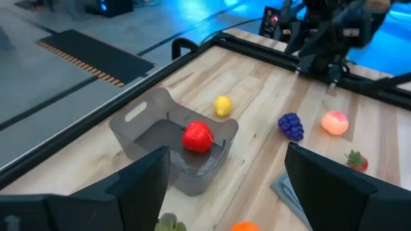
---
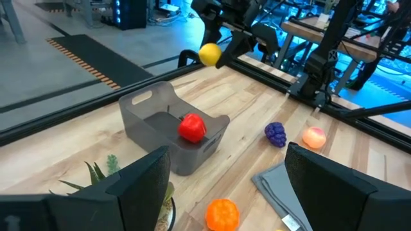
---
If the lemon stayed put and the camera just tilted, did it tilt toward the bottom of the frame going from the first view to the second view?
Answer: Yes
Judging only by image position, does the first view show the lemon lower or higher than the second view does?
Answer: Lower
